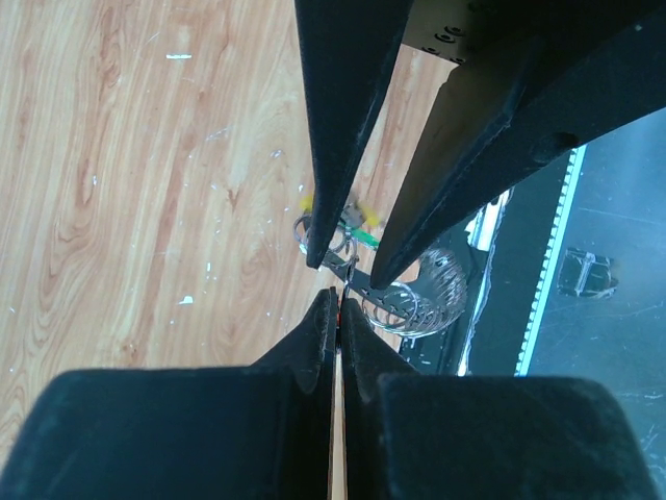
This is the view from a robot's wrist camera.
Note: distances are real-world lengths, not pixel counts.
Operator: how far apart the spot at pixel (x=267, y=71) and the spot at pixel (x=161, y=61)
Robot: ~11.3 centimeters
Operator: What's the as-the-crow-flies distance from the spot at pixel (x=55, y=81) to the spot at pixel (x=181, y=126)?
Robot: ~14.5 centimeters
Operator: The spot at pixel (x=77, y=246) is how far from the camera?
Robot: ~42.7 centimeters
